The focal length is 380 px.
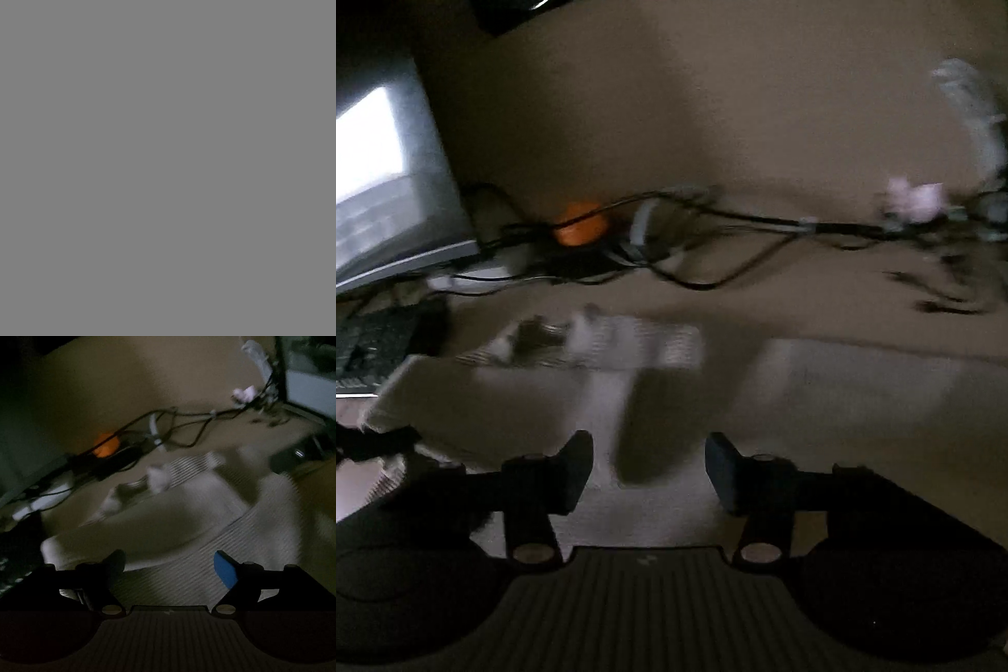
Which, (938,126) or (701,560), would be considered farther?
(938,126)

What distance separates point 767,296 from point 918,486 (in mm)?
193

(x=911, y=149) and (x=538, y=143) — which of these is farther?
(x=538, y=143)

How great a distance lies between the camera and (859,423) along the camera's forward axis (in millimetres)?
210

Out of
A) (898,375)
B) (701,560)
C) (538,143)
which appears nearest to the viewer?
(701,560)

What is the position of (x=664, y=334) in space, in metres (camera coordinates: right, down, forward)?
(-0.005, -0.001, 0.264)

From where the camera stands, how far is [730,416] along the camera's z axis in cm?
23.2

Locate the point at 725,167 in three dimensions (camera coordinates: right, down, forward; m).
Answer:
(0.053, -0.163, 0.342)

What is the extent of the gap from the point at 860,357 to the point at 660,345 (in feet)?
0.47

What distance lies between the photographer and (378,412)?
21.6cm

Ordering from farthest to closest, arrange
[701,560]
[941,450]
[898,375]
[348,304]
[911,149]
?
[348,304]
[911,149]
[898,375]
[941,450]
[701,560]

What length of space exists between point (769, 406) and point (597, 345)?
0.421 feet

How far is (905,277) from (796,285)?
0.10 m

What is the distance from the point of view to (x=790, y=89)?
10.65 inches

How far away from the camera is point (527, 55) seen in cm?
28.9

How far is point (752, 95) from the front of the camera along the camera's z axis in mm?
285

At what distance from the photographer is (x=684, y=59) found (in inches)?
10.82

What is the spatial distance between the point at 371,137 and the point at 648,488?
1.383 feet

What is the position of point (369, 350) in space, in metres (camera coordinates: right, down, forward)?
(-0.353, 0.015, 0.343)

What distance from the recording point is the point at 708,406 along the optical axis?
0.24 meters

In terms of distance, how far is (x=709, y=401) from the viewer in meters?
0.24

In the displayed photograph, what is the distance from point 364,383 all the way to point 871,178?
1.848ft

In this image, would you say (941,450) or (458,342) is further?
(458,342)
